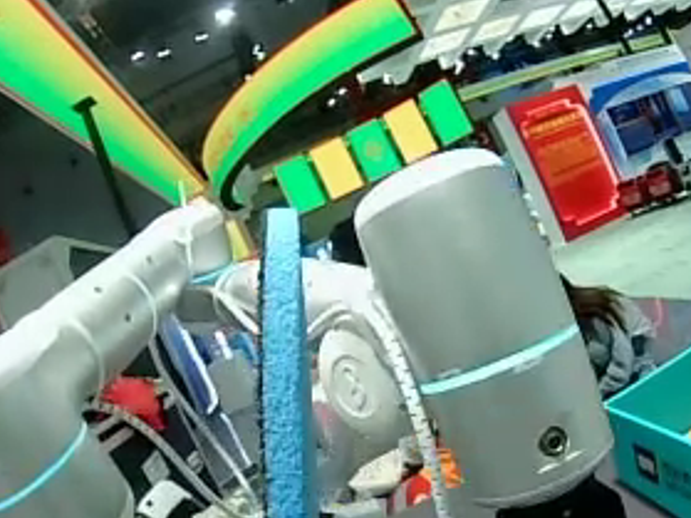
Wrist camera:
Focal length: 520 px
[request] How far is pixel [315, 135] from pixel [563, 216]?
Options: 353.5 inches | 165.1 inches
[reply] 165.1 inches
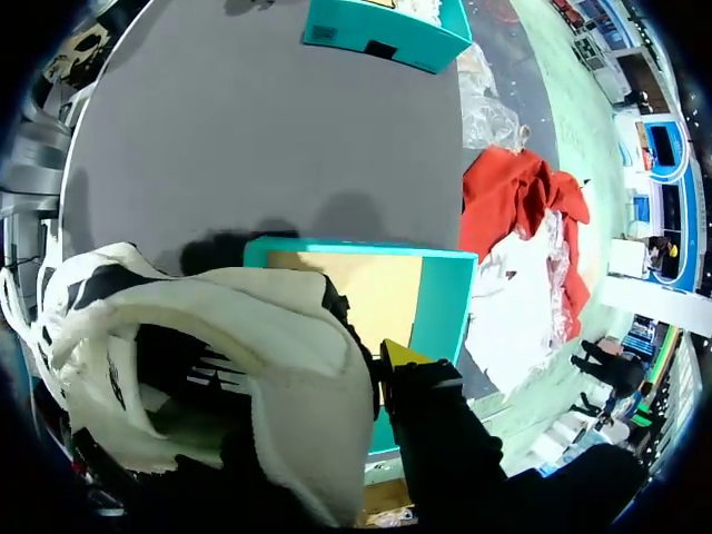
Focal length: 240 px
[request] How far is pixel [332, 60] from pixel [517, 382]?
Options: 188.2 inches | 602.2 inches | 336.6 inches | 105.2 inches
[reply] 105.2 inches
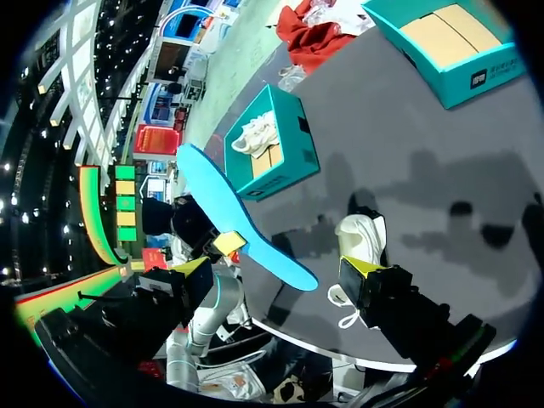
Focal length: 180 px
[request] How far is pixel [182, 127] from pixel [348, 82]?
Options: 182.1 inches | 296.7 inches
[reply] 296.7 inches
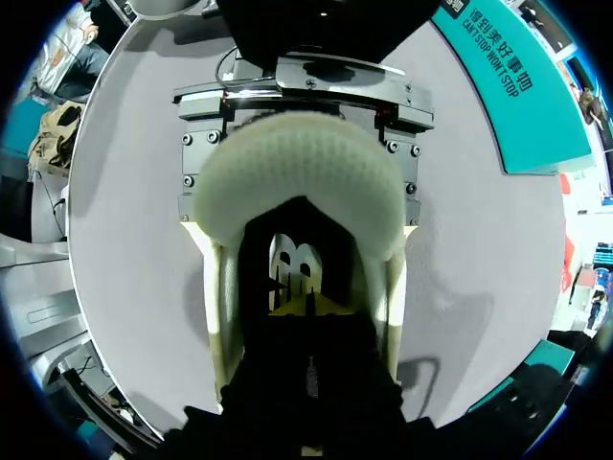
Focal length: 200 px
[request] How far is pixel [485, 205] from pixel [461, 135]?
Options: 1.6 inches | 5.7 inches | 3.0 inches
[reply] 3.0 inches
